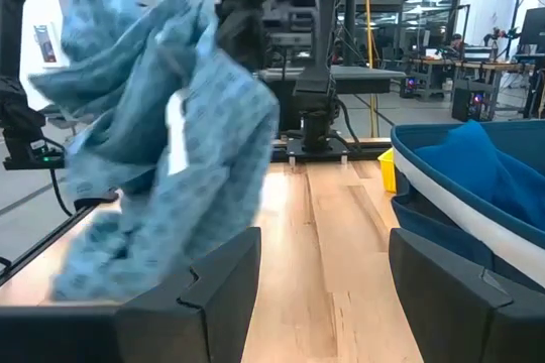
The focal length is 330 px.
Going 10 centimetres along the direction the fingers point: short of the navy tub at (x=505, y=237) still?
No.

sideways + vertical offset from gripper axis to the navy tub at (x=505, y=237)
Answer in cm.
The gripper should go 11 centimetres right and 4 centimetres down.

